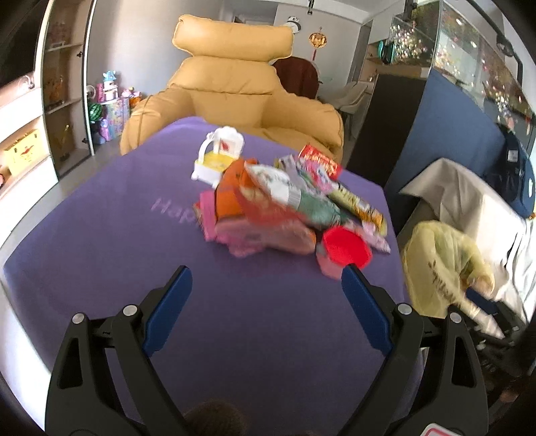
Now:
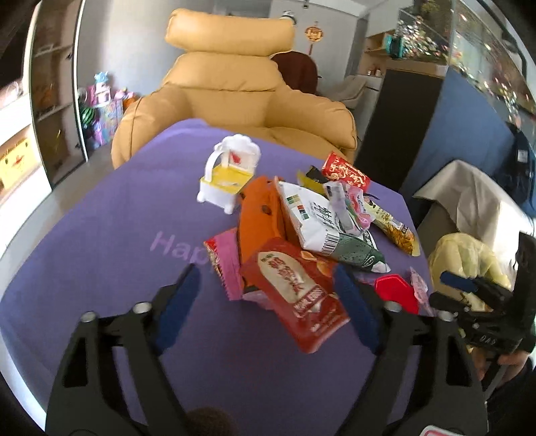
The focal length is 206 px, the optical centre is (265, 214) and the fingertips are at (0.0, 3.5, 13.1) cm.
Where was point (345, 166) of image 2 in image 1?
[318, 156]
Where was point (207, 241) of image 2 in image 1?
[195, 204]
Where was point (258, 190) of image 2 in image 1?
[237, 168]
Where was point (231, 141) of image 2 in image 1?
[221, 132]
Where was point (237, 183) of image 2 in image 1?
[223, 164]
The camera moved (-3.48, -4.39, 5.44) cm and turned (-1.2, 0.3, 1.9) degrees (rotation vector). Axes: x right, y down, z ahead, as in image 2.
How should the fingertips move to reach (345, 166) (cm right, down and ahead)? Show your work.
In image 1: (318, 156)
Lens distortion: too large to triangulate
Depth by eye ≈ 31.0 cm
Right of the camera ≈ 13.0 cm
Down from the camera ≈ -7.7 cm
Offset = (right, down, depth) - fingertips = (13.0, -7.7, 31.0) - (0.0, 3.5, 13.1) = (13.0, -11.2, 17.9) cm
Would the fingertips close on that exact spot? no
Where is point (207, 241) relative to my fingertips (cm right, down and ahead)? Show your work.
In image 1: (195, 204)
Lens distortion: small
Without the rotation = (195, 204) rotated by (1.2, -0.3, -1.9) degrees = (193, 202)
Shift in y = 202 - 241 = -39 px
Pixels from centre = 202 - 214 = -12 px
Depth = (focal length × move down - pixels from centre × move ahead) / shift = (206 × (-4.39) - (-12) × 5.44) / (-39) = (-904.34 - (-65.28)) / (-39) = -839.06 / (-39) = 21.5 cm
Right of the camera ≈ -6.3 cm
Down from the camera ≈ 2.9 cm
Offset = (right, down, depth) - fingertips = (-6.3, 2.9, 21.5) - (0.0, 3.5, 13.1) = (-6.3, -0.6, 8.4) cm
Would the fingertips close on that exact spot? no
